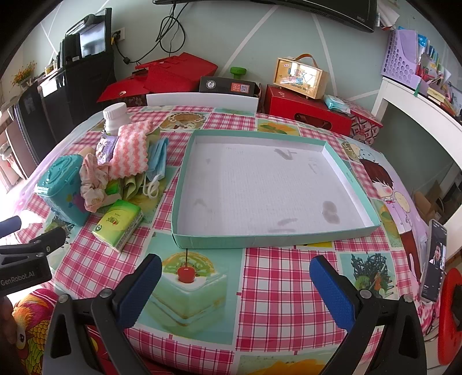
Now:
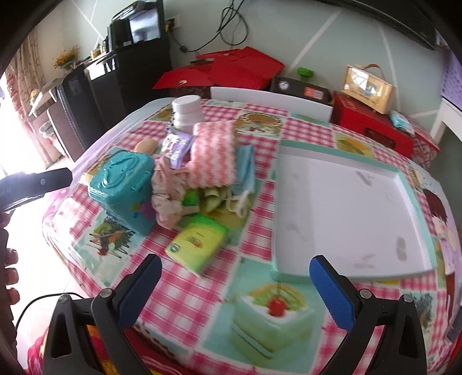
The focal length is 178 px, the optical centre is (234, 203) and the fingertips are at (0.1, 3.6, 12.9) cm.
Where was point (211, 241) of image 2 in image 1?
[125, 218]
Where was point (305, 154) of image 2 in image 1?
[219, 140]
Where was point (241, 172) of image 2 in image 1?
[154, 161]
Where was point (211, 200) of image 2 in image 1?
[130, 187]
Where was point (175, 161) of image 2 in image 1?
[104, 160]
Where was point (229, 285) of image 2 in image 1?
[142, 256]
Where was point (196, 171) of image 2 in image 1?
[116, 164]
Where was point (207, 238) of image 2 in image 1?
[122, 217]
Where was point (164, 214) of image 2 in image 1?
[88, 199]
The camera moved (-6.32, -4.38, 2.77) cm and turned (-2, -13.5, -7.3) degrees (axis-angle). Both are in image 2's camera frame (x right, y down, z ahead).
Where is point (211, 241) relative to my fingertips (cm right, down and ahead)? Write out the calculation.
In image 1: (125, 218)
Lens distortion: noticeable, but triangulation still works here
Corrected for the turn = (125, 218) rotated by (2, 13.5, 7.3) degrees = (176, 201)
Disparity in y = 201 - 241 = -40 px
Pixels from centre = 201 - 203 = -2 px
Depth = (focal length * move down - pixels from centre * move ahead) / disparity = (178 * (-4.38) - (-2) * 2.77) / (-40) = (-779.64 - (-5.54)) / (-40) = -774.1 / (-40) = 19.4 cm
Right of the camera = (x - centre x) * depth / focal length = (211 - 234) * 19.4 / 178 = -2.5 cm
Down from the camera = (y - centre y) * depth / focal length = (241 - 203) * 19.4 / 178 = 4.1 cm
From the fingertips = (right, down, depth) - fingertips = (-2.5, 4.1, 19.4) - (0.1, 3.6, 12.9) = (-2.6, 0.5, 6.5) cm
Between the fingers? no
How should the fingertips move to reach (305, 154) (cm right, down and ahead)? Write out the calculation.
In image 1: (219, 140)
Lens distortion: too large to triangulate
Depth ~ 30.1 cm
Right of the camera ~ 13.3 cm
Down from the camera ~ -9.1 cm
From the fingertips = (right, down, depth) - fingertips = (13.3, -9.1, 30.1) - (0.1, 3.6, 12.9) = (13.2, -12.7, 17.2) cm
Between the fingers? no
